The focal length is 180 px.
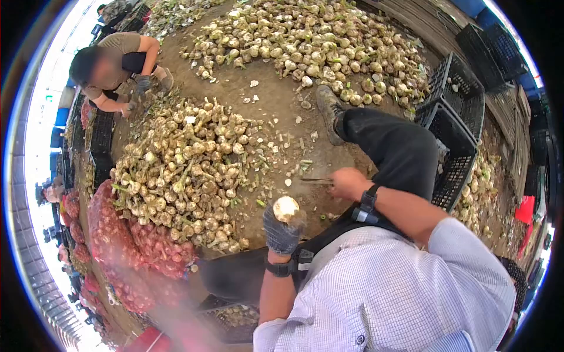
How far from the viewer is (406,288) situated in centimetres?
17.1

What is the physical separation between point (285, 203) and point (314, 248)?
182 mm

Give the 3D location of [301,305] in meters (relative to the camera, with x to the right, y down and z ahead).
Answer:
(0.031, 0.224, 0.274)

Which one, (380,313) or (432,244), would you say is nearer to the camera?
(380,313)

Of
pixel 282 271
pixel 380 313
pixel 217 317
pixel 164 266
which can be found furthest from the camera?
pixel 217 317

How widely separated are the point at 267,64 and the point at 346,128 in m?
0.500

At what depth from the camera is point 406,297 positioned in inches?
6.24

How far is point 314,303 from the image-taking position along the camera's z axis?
0.827 feet

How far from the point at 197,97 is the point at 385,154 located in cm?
90.9

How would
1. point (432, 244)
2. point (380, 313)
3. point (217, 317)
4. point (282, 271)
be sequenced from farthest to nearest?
point (217, 317)
point (282, 271)
point (432, 244)
point (380, 313)

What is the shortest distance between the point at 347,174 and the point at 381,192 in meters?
0.102

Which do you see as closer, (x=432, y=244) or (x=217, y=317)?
(x=432, y=244)

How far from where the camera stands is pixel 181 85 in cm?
81.5

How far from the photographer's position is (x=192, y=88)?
0.816m

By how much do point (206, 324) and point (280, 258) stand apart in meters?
0.872

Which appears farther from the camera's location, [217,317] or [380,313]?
[217,317]

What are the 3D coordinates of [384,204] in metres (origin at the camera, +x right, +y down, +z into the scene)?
(0.229, 0.049, 0.364)

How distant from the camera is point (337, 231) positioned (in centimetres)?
44.7

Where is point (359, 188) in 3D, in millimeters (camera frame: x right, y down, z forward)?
(180, 13, 407)

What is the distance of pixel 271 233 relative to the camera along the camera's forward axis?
0.338 m

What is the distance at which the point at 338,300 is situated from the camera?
22.7 cm

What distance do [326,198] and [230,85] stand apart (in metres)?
0.710

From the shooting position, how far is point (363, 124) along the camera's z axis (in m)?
0.516
